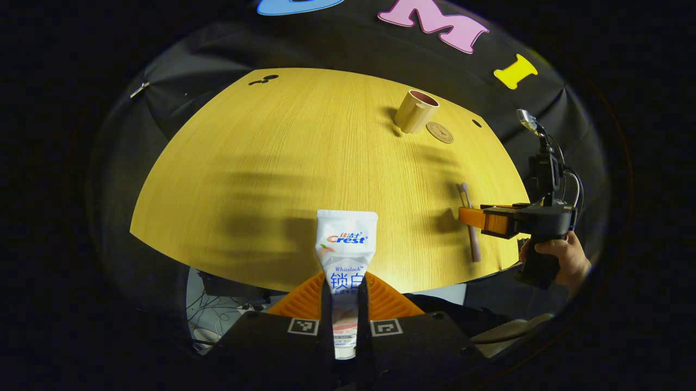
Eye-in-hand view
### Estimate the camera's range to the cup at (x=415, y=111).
about 27.6cm

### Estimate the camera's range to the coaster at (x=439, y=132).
about 40.2cm

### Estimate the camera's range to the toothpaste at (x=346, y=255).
about 11.9cm

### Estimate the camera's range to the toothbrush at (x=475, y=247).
about 25.4cm

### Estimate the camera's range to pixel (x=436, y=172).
about 32.6cm

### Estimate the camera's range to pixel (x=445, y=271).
about 23.7cm

